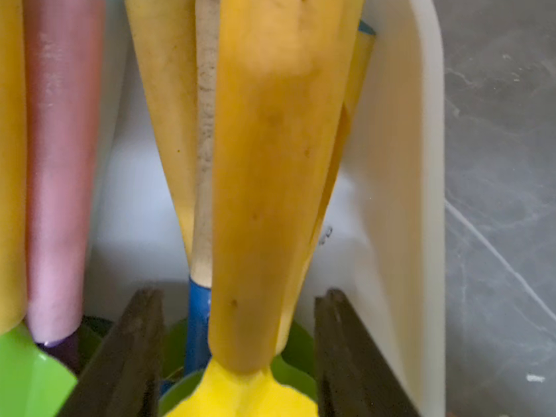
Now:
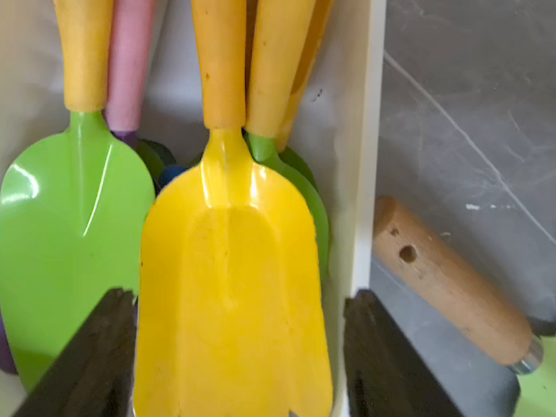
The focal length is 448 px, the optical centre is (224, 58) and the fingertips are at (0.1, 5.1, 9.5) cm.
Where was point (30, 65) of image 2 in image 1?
out of view
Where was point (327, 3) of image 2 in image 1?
[346, 137]
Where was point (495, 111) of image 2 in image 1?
out of view
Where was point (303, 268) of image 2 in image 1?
out of view
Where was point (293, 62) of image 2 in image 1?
[301, 242]
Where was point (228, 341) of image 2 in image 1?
out of view
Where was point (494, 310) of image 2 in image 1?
out of view
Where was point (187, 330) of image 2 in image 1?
out of view
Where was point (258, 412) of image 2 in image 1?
out of view
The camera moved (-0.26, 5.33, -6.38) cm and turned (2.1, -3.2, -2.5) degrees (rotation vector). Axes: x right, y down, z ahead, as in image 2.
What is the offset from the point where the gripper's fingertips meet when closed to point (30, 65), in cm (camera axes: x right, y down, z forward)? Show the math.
Same point in image 1: out of view, so can't triangulate
Estimated depth: about 21.3 cm
Right of the camera = (x - centre x) * depth / focal length = (30 - 224) * 21.3 / 448 = -9.2 cm
Down from the camera = (y - centre y) * depth / focal length = (65 - 58) * 21.3 / 448 = 0.3 cm
Offset = (right, down, depth) - fingertips = (-9.2, 0.3, 21.3) - (0.1, 5.1, 9.5) = (-9.3, -4.8, 11.8) cm
Would closing now pinch that exact spot? no
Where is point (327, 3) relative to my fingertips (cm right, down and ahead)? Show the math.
Same point in image 1: (346, 137)
Lens distortion: small
With the camera's turn undone = (346, 137) rotated by (-2.1, 3.2, 2.5) degrees = (370, 161)
Shift in y = 161 - 3 = 158 px
Pixels from centre = 161 - 58 = 103 px
Depth = (focal length * move down - pixels from centre * move ahead) / shift = (448 * 5.33 - 103 * (-6.38)) / 158 = (2387.84 - (-657.14)) / 158 = 3044.98 / 158 = 19.3 cm
Right of the camera: about 4.4 cm
Down from the camera: about -2.2 cm
Offset = (right, down, depth) - fingertips = (4.4, -2.2, 19.3) - (0.1, 5.1, 9.5) = (4.3, -7.3, 9.8) cm
Would closing now pinch that exact spot? no
